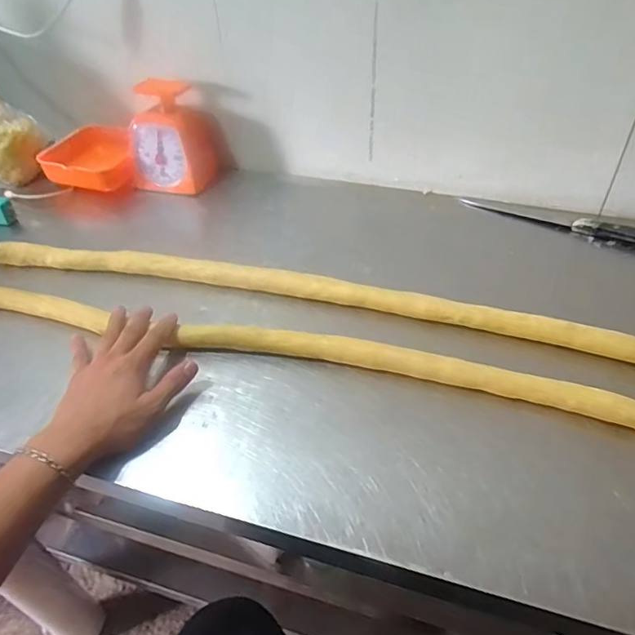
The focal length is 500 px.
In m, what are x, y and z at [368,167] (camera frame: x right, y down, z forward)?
(0.084, -0.247, 0.825)

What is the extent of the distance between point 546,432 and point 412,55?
543 mm

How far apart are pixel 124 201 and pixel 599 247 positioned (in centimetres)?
75.7

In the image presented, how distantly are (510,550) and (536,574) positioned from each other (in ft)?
0.081

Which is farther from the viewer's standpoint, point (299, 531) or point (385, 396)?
point (385, 396)

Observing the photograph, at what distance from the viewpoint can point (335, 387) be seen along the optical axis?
1.803 feet

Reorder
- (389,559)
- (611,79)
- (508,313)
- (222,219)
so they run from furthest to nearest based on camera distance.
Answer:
1. (222,219)
2. (611,79)
3. (508,313)
4. (389,559)

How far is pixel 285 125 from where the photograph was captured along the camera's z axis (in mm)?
835

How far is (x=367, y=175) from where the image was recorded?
83.0cm

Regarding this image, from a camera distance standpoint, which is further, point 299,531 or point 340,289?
point 340,289

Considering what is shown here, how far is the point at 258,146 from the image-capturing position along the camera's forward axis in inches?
34.20

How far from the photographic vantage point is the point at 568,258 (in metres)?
0.690

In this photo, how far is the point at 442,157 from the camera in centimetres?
78.3

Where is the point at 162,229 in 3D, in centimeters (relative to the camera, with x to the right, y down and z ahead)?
(-25.5, -14.4, 82.9)

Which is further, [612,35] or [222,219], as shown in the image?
[222,219]

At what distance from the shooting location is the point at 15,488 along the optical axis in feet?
1.374

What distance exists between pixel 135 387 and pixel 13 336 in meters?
0.240

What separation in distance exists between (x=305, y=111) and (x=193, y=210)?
0.244 m

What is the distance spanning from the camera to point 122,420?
48.3 centimetres

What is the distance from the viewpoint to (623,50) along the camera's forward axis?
2.087 ft

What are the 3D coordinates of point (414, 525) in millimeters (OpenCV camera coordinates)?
(84, 180, 437)

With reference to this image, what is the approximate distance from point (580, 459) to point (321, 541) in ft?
0.860

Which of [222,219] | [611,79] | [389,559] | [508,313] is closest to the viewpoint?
[389,559]
